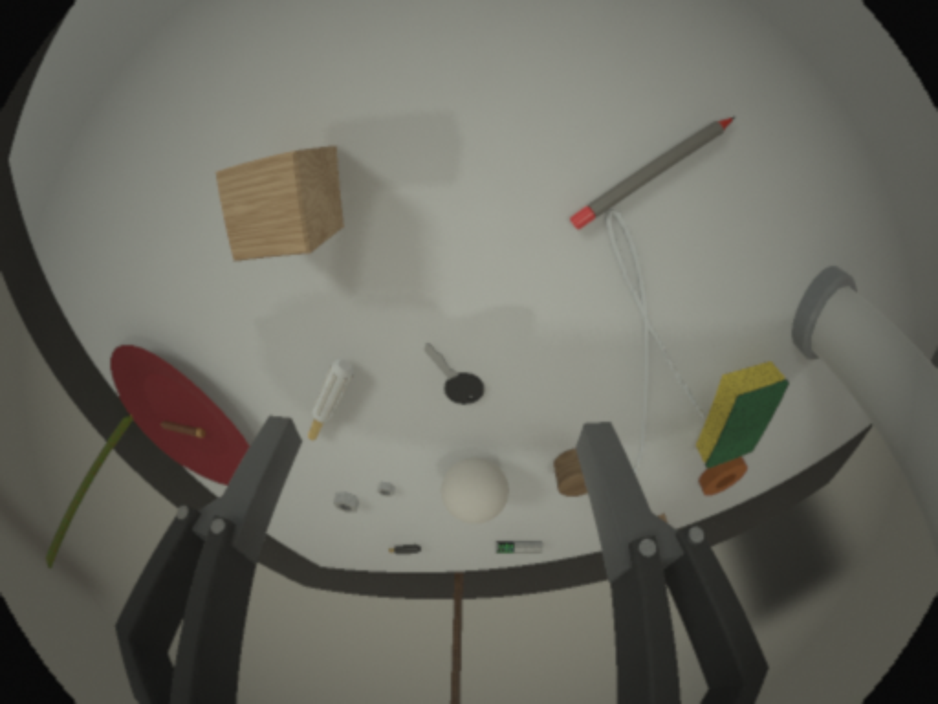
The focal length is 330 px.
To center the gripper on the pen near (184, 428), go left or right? Left
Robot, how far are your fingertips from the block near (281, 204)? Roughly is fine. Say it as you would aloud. Eleven centimetres
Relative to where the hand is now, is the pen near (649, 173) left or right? Right
